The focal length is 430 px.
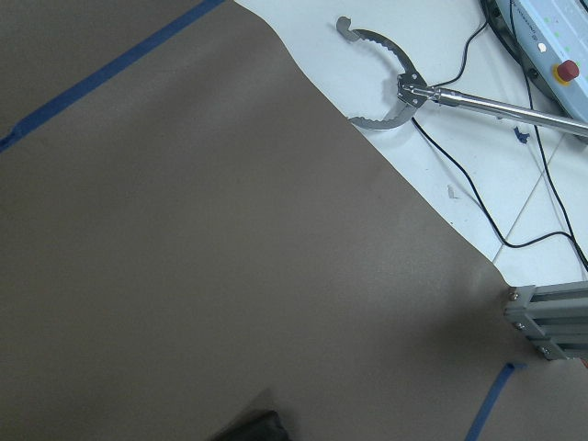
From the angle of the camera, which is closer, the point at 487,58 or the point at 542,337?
the point at 542,337

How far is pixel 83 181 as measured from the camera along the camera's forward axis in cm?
28.4

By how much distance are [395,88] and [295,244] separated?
0.315 m

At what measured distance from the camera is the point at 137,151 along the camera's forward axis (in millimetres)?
302

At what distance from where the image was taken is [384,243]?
1.177 feet

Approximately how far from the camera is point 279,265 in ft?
1.051

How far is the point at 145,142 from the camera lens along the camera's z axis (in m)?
0.305

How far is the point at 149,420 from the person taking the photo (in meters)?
0.264

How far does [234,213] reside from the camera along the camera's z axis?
0.317 m

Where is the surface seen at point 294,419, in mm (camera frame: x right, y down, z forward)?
(0, 136, 296)

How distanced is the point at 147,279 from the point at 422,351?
22.1 centimetres

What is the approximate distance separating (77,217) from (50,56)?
11.7cm

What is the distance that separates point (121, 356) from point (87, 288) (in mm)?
47

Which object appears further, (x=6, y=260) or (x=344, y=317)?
(x=344, y=317)

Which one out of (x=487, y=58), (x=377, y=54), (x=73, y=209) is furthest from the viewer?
(x=487, y=58)

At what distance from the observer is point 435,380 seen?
34.4cm

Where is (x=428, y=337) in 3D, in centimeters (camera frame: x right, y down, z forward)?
(11.0, 9.4, 35.2)

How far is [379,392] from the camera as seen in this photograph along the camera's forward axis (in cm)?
32.4

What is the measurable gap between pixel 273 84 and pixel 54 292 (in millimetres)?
225

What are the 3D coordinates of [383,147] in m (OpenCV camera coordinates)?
(0.107, -0.091, 0.516)

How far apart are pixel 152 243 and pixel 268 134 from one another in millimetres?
126

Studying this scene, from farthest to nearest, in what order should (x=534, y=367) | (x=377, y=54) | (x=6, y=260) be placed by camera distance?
(x=377, y=54) → (x=534, y=367) → (x=6, y=260)

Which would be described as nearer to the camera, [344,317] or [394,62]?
[344,317]
